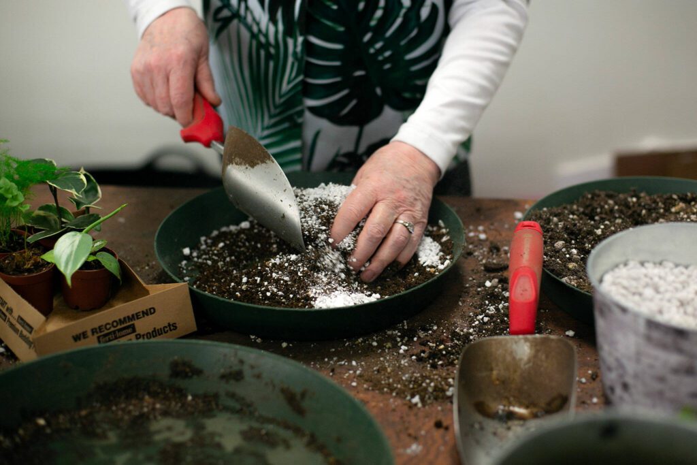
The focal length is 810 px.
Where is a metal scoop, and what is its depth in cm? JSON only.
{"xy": [248, 174], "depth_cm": 98.3}
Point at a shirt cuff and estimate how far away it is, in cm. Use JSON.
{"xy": [427, 145], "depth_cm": 101.4}
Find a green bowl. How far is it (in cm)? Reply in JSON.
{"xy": [278, 316], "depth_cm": 85.0}
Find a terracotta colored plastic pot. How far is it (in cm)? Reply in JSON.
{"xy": [88, 287], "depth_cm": 86.2}
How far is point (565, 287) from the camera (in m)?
0.873
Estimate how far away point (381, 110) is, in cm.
120.2
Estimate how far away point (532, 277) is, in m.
0.819
